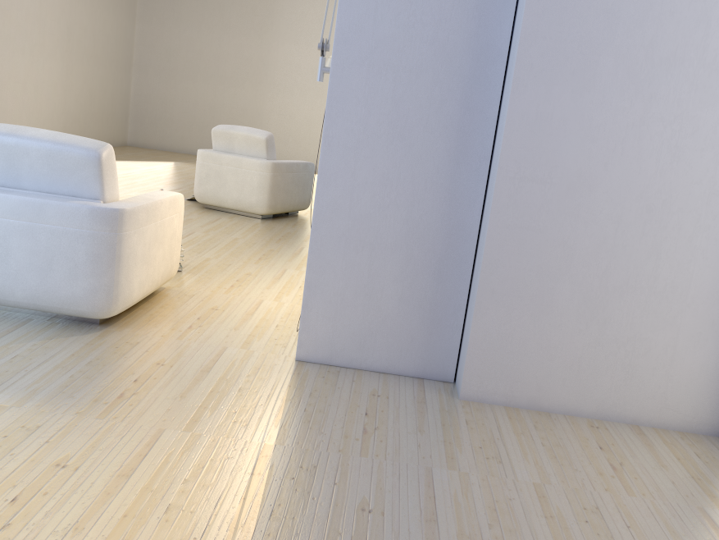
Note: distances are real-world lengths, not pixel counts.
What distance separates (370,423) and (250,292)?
181cm

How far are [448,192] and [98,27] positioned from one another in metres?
10.3

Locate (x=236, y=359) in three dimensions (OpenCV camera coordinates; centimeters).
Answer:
(-54, 39, 318)

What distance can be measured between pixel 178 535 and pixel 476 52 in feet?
7.00

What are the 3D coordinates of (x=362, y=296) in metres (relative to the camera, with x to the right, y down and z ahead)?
(0.01, 0.12, 3.19)

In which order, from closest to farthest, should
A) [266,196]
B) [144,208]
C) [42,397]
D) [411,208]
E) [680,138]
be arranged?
1. [42,397]
2. [680,138]
3. [411,208]
4. [144,208]
5. [266,196]

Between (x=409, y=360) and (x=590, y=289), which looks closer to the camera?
(x=590, y=289)

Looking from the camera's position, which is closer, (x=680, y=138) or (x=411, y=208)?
(x=680, y=138)

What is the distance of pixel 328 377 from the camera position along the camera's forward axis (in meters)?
3.12

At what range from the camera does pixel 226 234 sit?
239 inches

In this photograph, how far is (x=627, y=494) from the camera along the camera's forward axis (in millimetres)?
2420

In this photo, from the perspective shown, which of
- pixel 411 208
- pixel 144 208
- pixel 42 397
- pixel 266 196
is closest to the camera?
pixel 42 397

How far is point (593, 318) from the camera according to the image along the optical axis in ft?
9.72

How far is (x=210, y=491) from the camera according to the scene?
2095mm

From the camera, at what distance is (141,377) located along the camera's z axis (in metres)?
2.85

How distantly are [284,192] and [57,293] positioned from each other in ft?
13.3

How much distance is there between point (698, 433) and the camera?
3037 millimetres

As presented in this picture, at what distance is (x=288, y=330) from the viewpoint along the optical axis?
3697 mm

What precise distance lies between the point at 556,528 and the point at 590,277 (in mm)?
1124

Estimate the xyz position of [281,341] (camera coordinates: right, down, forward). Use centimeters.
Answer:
(-37, 34, 350)

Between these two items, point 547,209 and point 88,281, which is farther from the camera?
point 88,281

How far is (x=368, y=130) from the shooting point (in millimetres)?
3051

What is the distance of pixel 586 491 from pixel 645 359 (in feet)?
2.66
